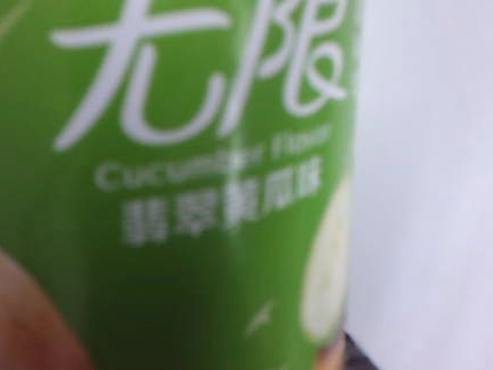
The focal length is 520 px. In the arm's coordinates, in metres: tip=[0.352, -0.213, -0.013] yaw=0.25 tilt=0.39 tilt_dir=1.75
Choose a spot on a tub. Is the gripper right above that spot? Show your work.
Tub: at (144, 83)
Going straight down, the gripper lands at: (167, 268)
Offset right in the picture ≈ 0.000 m
Offset up in the picture ≈ 0.048 m
Picture right, in the arm's axes = (cos(yaw), sin(yaw)) = (cos(0.25), sin(0.25)) = (0.969, 0.247)
Picture up, in the arm's axes = (-sin(yaw), cos(yaw)) = (-0.247, 0.969)
Move = offset right × picture right + offset up × picture up = 0.000 × (0.969, 0.247) + 0.048 × (-0.247, 0.969) = (-0.012, 0.047) m
New position = tip + move = (0.352, -0.213) + (-0.012, 0.047) = (0.340, -0.166) m
Length of the move = √((-0.012)² + 0.047²) = 0.049 m
Lined up (within 0.02 m)? 0.049 ≥ 0.02, so no
